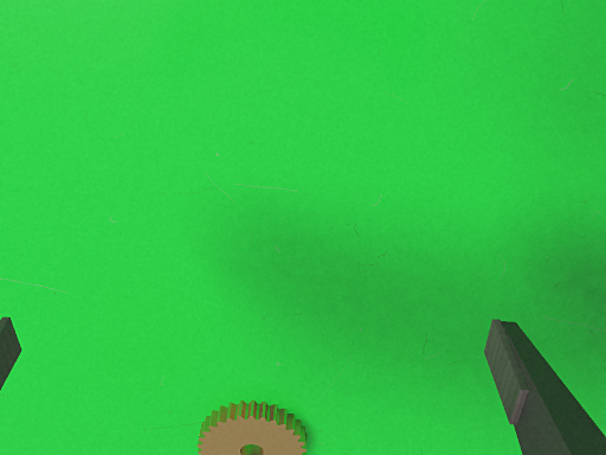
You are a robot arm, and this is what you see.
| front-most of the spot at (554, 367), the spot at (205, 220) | The spot at (205, 220). |
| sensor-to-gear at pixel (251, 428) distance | 273 mm. |
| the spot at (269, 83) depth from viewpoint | 190 mm. |
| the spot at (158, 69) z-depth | 188 mm. |
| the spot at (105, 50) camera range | 185 mm. |
